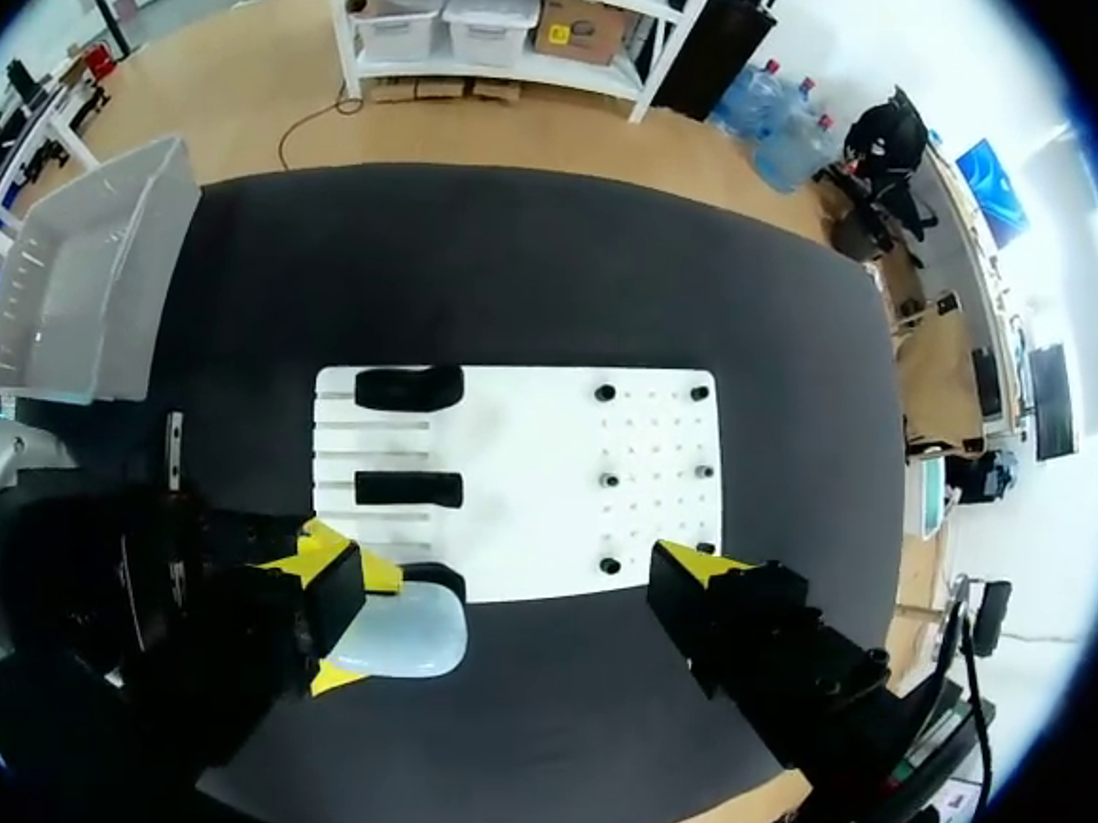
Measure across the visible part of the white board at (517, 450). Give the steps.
Actual size ≈ 15.7 cm
Endpoints: (517, 367), (517, 598)
Size in the image = 598 - 367 = 231 px
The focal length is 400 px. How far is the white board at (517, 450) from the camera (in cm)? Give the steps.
Depth = focal length · actual size / size in the image = 400 · 15.7 / 231 = 27.2 cm
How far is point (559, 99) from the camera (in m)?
1.253
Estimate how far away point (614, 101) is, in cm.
129.4
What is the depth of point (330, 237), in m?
0.273
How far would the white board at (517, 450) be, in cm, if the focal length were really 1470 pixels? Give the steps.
Depth = focal length · actual size / size in the image = 1470 · 15.7 / 231 = 99.9 cm
